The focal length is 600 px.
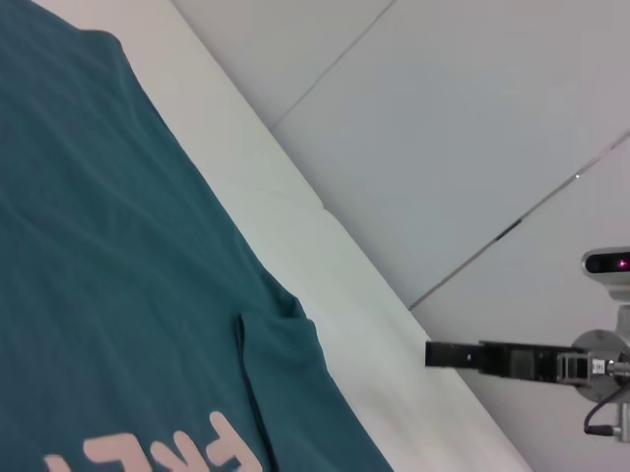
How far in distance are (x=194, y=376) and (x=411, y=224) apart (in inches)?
23.45

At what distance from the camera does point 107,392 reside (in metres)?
0.29

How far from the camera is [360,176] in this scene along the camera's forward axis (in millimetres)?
945

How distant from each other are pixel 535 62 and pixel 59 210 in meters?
0.69

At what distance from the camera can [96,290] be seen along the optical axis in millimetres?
345

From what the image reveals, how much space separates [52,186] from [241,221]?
0.24 metres

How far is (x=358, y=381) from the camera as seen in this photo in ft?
1.80

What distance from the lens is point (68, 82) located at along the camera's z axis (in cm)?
52.0

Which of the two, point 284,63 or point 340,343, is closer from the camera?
point 340,343

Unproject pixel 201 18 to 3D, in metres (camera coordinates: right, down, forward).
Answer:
(-0.198, -0.411, 1.116)

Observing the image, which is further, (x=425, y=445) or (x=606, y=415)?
(x=606, y=415)

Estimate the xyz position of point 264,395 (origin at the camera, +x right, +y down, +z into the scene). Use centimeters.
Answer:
(-2.9, 10.3, 39.8)

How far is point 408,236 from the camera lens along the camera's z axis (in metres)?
0.90

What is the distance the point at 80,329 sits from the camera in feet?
1.02

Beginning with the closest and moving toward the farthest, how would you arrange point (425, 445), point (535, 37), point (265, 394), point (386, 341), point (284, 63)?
point (265, 394)
point (425, 445)
point (386, 341)
point (535, 37)
point (284, 63)

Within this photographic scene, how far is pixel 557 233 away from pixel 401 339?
0.862 feet

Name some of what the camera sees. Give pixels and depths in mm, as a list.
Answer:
- shirt (99, 295): 345 mm

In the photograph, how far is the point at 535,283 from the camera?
81.3 centimetres
